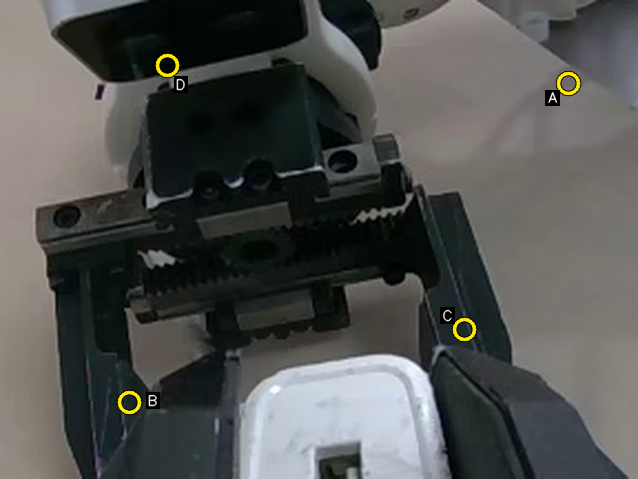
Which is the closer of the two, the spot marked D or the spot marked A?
The spot marked D.
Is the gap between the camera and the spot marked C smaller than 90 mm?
No.
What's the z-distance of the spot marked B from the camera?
Approx. 178 mm.
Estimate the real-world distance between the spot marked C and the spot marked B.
Approx. 69 mm.
